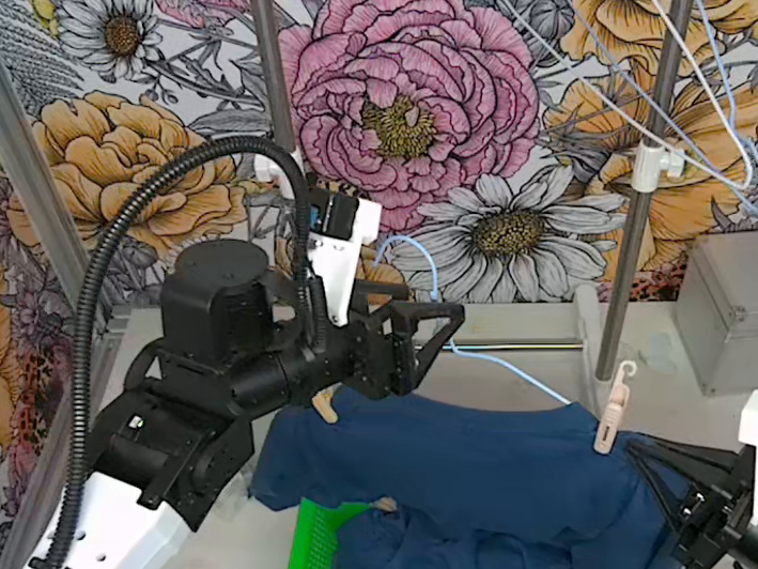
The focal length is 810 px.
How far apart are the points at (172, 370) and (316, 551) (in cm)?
43.6
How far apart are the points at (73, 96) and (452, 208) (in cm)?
50.0
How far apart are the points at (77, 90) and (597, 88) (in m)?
0.640
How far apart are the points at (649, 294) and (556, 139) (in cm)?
32.7
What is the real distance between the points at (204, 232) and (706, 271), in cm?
70.6
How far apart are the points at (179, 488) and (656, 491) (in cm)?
35.7
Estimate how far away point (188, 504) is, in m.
0.488
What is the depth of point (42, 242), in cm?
112.6
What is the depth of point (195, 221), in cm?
115.4
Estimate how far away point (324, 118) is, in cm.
103.3
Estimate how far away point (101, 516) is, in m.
0.461
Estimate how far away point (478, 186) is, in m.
1.113
